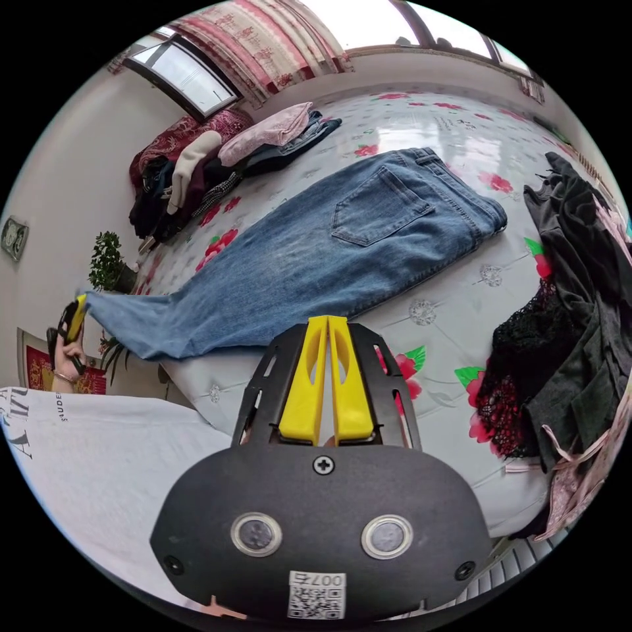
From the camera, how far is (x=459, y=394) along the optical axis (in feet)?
0.527

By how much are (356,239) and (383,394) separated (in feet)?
0.798

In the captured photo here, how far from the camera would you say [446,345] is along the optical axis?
183 mm

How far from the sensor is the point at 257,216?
0.425 metres

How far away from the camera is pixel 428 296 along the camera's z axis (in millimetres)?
206

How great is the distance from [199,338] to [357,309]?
0.323 metres

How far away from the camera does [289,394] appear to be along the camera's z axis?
72mm

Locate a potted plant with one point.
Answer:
(108, 260)

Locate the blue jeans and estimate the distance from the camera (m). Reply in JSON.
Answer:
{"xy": [343, 243], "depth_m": 0.264}

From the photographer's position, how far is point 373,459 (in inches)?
1.74

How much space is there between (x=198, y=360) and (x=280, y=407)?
363mm

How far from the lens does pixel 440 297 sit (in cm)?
20.0

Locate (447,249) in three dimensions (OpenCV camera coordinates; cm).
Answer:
(16.5, -9.1, 18.7)

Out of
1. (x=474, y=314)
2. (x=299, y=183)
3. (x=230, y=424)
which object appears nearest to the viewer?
(x=474, y=314)

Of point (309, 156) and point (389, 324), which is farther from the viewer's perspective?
point (309, 156)

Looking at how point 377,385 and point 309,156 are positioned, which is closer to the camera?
point 377,385

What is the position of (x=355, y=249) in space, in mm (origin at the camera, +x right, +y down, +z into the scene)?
(57, -106, 253)

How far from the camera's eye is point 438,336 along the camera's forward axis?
190 mm

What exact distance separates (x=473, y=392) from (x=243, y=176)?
91.4cm
